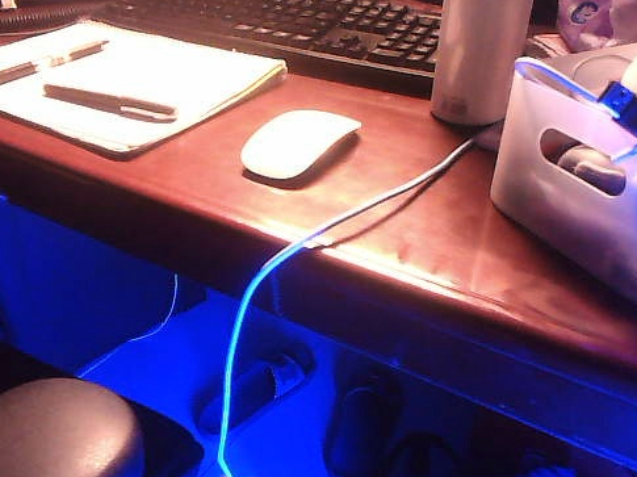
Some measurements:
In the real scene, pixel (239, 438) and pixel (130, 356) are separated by 31.6 centimeters, point to point.
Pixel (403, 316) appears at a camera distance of 33.5 centimeters.
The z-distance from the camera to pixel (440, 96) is 50.6 centimeters.
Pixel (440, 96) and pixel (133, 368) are 98.9 centimeters apart.
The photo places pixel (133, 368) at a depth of 126.1 centimeters.
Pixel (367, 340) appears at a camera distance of 36.0 centimeters.
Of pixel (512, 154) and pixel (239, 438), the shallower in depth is pixel (512, 154).
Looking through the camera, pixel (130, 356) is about 129.0 centimeters away.
